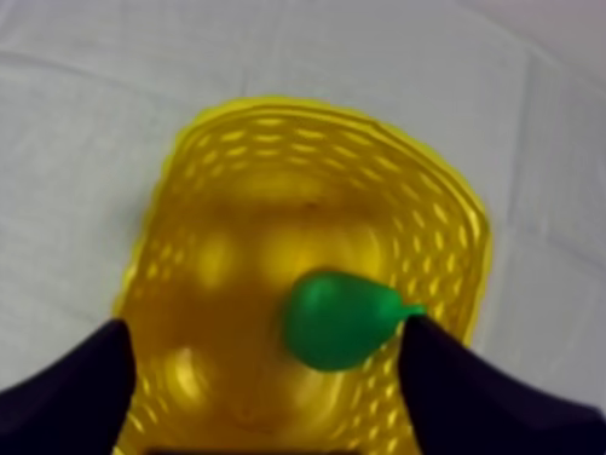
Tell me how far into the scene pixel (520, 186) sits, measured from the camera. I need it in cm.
Around 36 centimetres
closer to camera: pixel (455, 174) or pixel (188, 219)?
Pixel (455, 174)
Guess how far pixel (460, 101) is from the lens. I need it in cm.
Around 36 centimetres
